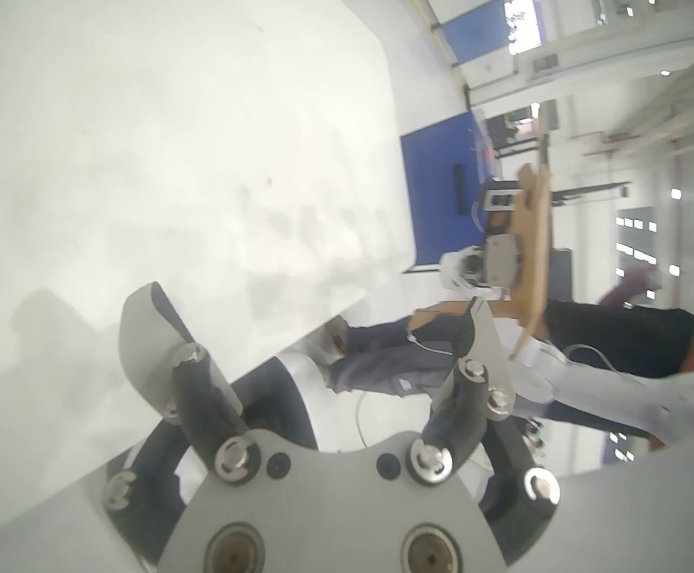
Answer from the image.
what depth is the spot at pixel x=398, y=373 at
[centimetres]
97 cm.
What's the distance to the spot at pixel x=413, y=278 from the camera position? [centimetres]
252 cm.
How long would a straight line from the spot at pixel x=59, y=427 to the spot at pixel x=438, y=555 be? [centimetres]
25 cm.
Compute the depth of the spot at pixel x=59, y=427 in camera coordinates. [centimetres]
16 cm.
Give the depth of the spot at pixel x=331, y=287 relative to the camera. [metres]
0.43 m.
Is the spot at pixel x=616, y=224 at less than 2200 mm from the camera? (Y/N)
N.
